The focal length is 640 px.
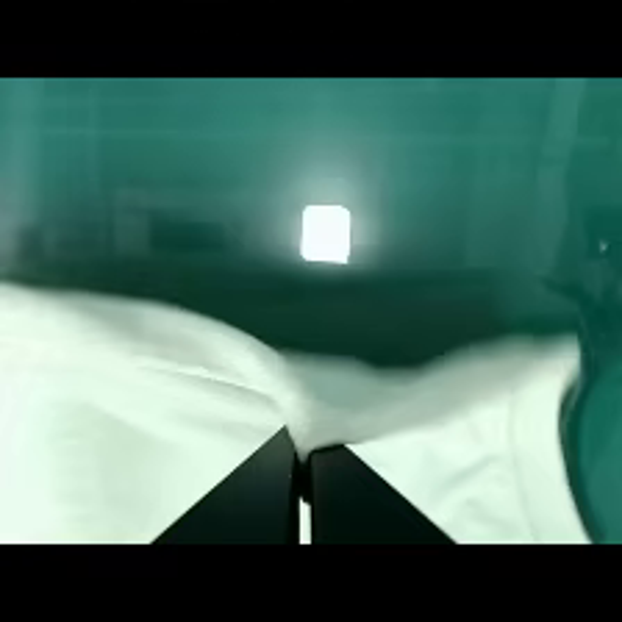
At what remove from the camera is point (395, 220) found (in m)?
0.357

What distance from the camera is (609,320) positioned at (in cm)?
34.3

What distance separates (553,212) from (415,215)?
0.237 feet

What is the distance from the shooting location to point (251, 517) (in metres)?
0.115

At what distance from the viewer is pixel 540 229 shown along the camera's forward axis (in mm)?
345

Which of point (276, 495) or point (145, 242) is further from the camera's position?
point (145, 242)

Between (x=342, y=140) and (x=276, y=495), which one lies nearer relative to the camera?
(x=276, y=495)

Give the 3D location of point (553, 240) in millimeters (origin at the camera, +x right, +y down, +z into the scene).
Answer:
(153, -57, 344)

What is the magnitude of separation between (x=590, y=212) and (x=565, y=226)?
0.013 metres

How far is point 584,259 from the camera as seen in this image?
0.341m

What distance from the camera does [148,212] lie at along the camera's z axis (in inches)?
14.54

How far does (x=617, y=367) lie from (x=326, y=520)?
0.289m

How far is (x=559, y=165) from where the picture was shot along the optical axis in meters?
0.337

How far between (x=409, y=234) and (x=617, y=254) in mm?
107

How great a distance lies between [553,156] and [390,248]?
96mm

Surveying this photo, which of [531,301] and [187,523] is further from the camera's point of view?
[531,301]

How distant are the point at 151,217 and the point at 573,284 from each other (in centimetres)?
23.7

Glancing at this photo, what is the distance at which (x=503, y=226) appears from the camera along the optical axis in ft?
1.144

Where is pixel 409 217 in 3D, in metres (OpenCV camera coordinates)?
(0.078, -0.072, 0.356)

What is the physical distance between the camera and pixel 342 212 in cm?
36.1

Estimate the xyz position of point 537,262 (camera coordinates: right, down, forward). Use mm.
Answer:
(146, -46, 348)
